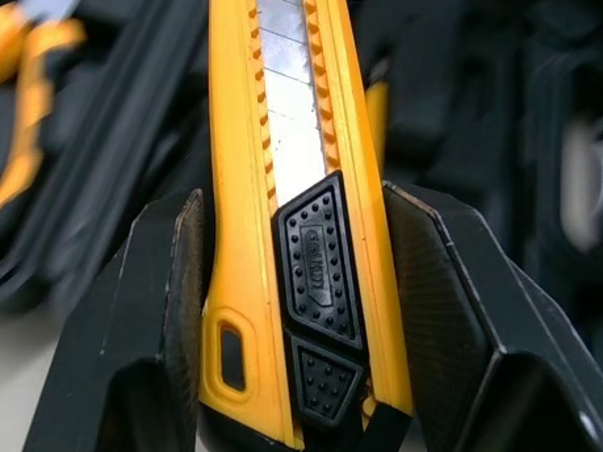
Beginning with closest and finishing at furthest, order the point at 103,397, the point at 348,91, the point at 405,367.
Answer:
the point at 103,397, the point at 405,367, the point at 348,91

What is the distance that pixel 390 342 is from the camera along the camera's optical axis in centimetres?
8.3

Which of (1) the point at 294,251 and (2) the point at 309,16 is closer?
(1) the point at 294,251

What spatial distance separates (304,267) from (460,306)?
31 mm

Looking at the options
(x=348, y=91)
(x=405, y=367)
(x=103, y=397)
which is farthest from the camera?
(x=348, y=91)

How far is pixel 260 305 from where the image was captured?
8.5 cm

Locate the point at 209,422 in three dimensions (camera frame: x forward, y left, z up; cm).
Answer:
(8.0, 1.5, -3.1)

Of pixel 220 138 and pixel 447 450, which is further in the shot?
pixel 220 138

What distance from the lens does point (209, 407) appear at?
80mm

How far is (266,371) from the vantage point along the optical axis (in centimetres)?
8.1

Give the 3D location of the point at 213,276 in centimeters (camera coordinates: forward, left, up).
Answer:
(8.8, 1.5, -0.9)

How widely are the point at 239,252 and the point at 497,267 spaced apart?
0.135 ft

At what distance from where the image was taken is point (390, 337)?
3.28 inches

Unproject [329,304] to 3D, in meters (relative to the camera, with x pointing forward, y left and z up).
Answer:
(0.086, -0.004, -0.013)

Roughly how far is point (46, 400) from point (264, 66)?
0.079m

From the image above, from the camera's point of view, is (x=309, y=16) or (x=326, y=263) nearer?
(x=326, y=263)

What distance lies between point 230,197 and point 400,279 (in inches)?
1.30

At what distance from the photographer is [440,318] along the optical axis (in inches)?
2.75

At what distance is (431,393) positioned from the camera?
73 mm

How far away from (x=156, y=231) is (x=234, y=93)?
0.043 m

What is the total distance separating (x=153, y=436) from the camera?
6.2 centimetres

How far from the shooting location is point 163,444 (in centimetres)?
6.3

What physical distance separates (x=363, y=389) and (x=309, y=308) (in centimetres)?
1.5
